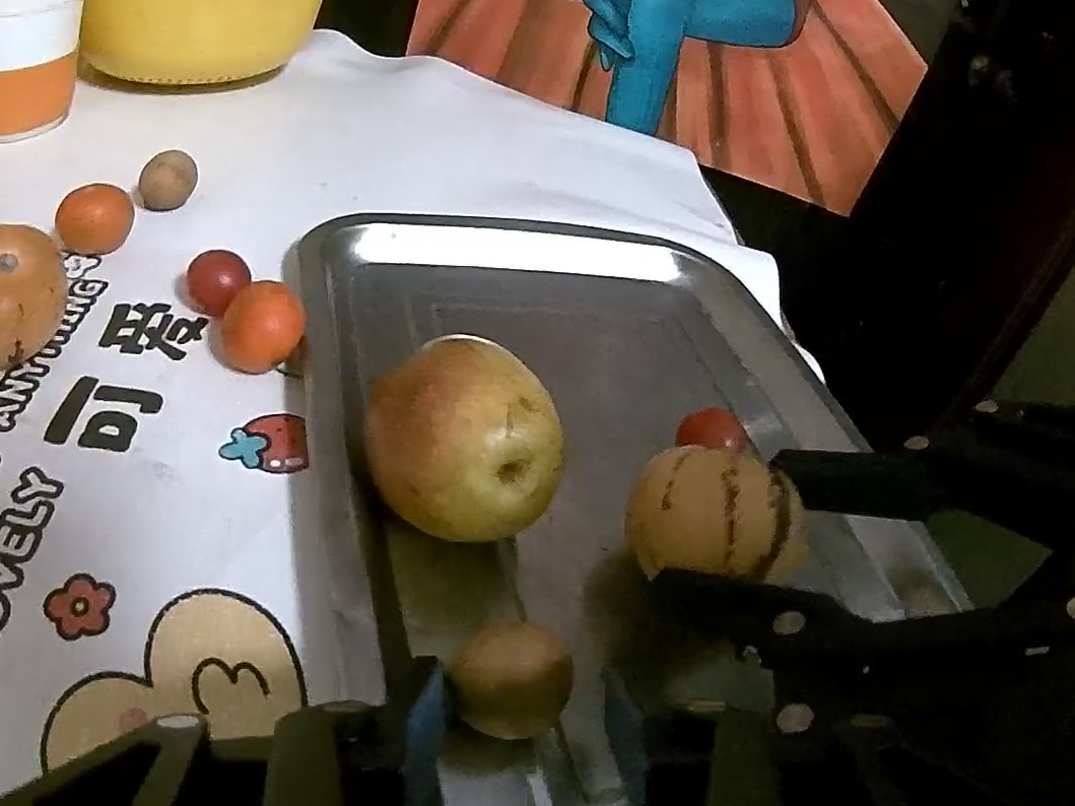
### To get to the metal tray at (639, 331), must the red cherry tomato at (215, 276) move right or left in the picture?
right

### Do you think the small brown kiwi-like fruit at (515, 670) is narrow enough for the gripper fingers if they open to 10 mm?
no

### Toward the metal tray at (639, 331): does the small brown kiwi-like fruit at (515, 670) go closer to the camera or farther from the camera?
farther

